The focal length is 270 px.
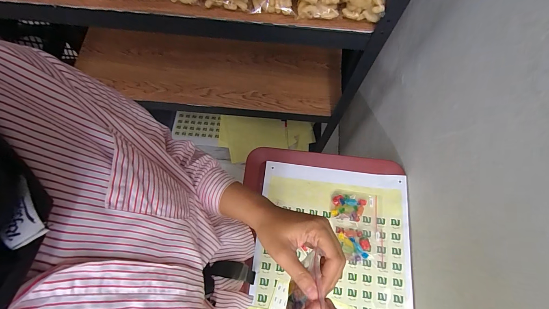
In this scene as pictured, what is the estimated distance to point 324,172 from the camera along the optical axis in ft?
2.119

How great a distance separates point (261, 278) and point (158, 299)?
0.371 metres

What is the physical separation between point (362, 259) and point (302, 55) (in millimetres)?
701

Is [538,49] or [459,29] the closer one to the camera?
[538,49]

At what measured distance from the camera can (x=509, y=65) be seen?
37.4 centimetres

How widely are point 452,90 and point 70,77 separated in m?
0.569

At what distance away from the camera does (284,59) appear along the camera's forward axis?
96.5cm

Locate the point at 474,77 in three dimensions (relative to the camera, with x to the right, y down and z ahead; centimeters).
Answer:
(32.4, -12.4, 44.0)

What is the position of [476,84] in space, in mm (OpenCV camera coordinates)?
(322, -112, 433)

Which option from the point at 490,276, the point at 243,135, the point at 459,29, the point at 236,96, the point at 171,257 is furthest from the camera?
the point at 243,135

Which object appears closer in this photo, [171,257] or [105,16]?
[171,257]

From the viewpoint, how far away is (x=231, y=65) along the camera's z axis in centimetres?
96.5

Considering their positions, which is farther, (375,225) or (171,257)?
(375,225)

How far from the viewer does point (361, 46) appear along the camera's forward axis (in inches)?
22.36

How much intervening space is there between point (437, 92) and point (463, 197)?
0.223m

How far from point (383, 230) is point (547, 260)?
312mm

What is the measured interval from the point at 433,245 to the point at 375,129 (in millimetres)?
579

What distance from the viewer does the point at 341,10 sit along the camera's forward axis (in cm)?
52.4

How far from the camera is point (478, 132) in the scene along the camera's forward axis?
416 millimetres

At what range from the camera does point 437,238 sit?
0.489 metres

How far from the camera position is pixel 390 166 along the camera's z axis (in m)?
0.640

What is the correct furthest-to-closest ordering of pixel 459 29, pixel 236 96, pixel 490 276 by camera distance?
1. pixel 236 96
2. pixel 459 29
3. pixel 490 276

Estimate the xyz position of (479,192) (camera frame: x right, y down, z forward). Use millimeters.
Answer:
(311, 57, 411)
